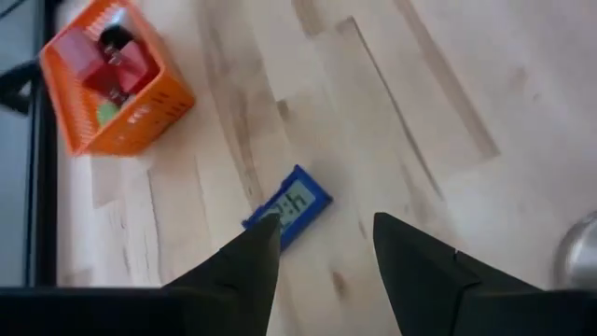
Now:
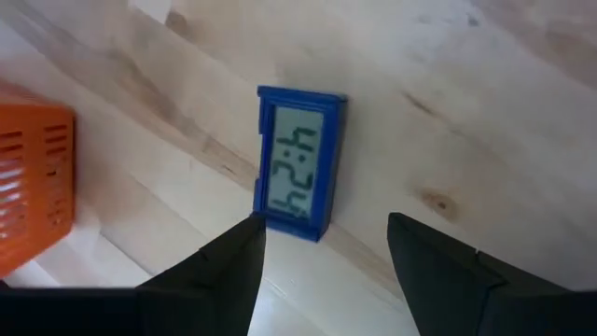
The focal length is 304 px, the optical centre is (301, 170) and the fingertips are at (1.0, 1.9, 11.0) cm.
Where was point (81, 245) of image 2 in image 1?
[129, 169]
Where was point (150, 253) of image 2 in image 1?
[166, 205]
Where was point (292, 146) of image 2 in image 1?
[290, 202]
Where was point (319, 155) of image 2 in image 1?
[299, 216]
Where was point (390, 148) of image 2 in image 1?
[335, 239]
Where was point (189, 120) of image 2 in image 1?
[250, 152]
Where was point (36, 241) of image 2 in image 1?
[116, 149]
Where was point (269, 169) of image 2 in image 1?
[270, 205]
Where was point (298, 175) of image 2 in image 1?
[282, 218]
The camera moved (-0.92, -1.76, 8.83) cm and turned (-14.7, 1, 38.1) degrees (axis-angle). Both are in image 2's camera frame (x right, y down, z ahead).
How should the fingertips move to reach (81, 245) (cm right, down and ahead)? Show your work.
Match in image 1: (129, 169)
Lens distortion: small
With the camera's turn undone = (129, 169) rotated by (14.7, -1, -38.1) degrees = (136, 205)
Disparity in x = 136 − 81 = 55 px
Pixels from centre = 136 − 301 = -165 px
Depth = (focal length × move right − pixels from centre × move ahead) ÷ disparity = (304 × (-0.92) − (-165) × 8.83) ÷ 55 = (-279.68 − (-1456.95)) ÷ 55 = 1177.27 ÷ 55 = 21.4 cm
Right of the camera ≈ -15.7 cm
Down from the camera ≈ 5.3 cm
Offset = (right, down, depth) − fingertips = (-15.7, 5.3, 21.4) − (1.0, 1.9, 11.0) = (-16.7, 3.4, 10.4) cm
Would the fingertips close on that exact spot? no
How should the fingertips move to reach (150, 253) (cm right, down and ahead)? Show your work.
Match in image 1: (166, 205)
Lens distortion: small
With the camera's turn undone = (166, 205) rotated by (14.7, -1, -38.1) degrees = (189, 208)
Disparity in y = 208 − 253 = -45 px
Pixels from centre = 208 − 170 = 38 px
Depth = (focal length × move down − pixels from centre × move ahead) ÷ disparity = (304 × (-1.76) − 38 × 8.83) ÷ (-45) = (-535.04 − 335.54) ÷ (-45) = -870.58 ÷ (-45) = 19.3 cm
Right of the camera = (x − centre x) × depth ÷ focal length = (150 − 301) × 19.3 ÷ 304 = -9.6 cm
Down from the camera = (y − centre y) × depth ÷ focal length = (253 − 170) × 19.3 ÷ 304 = 5.3 cm
Offset = (right, down, depth) − fingertips = (-9.6, 5.3, 19.3) − (1.0, 1.9, 11.0) = (-10.6, 3.4, 8.3) cm
Would the fingertips close on that exact spot? no
